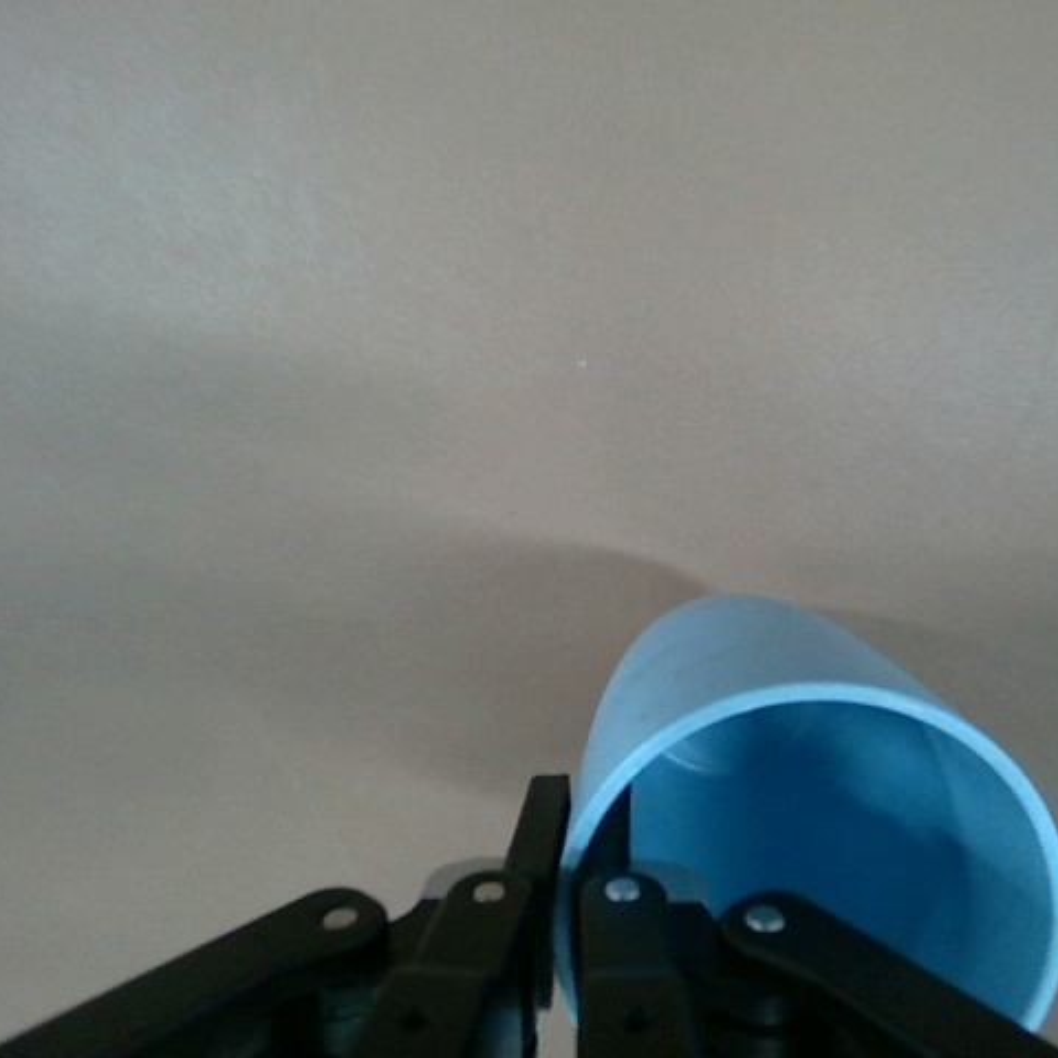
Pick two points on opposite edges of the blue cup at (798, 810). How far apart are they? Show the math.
Physical size ≈ 7.5 cm
Endpoints: (576, 805), (1050, 817)
Apparent size = √((1050 − 576)² + (817 − 805)²) = 474 px
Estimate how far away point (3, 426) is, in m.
0.250
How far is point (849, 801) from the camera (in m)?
0.215
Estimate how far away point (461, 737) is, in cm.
26.5
